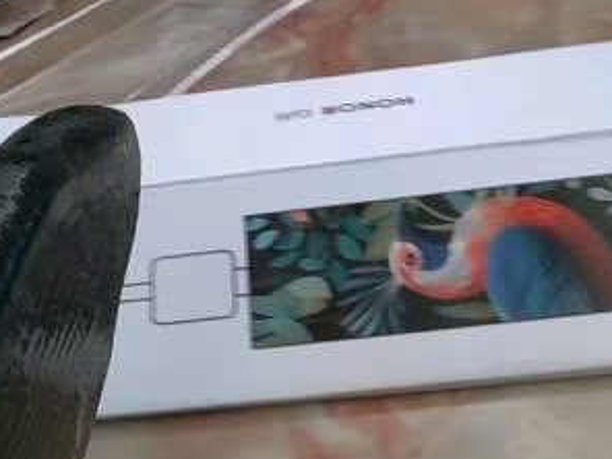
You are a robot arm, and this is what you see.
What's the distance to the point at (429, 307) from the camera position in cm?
19.9 centimetres

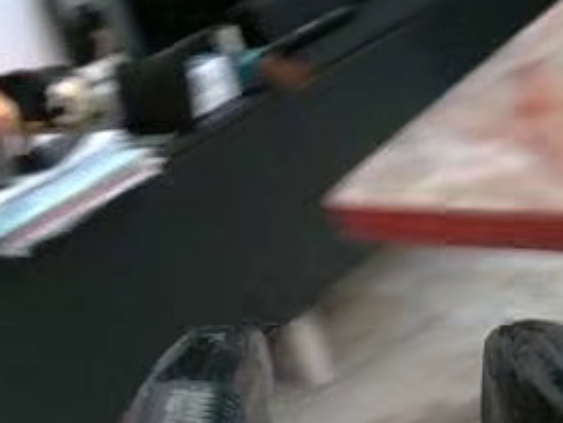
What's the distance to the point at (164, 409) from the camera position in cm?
7.1 centimetres

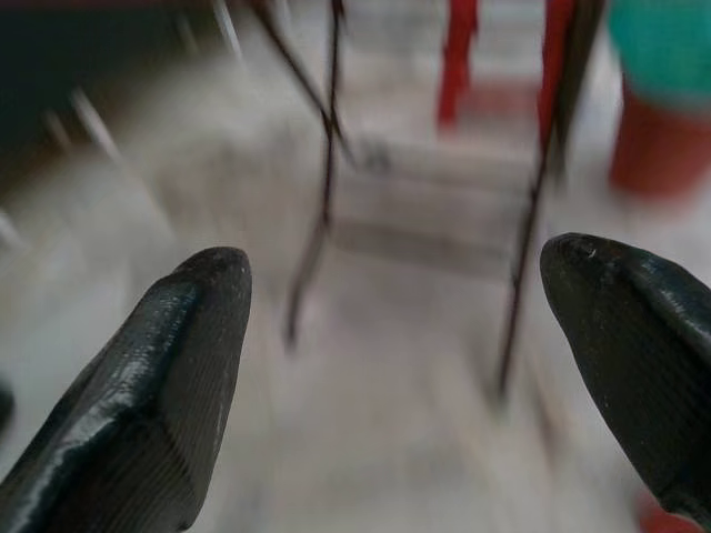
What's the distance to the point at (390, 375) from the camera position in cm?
84.9 centimetres

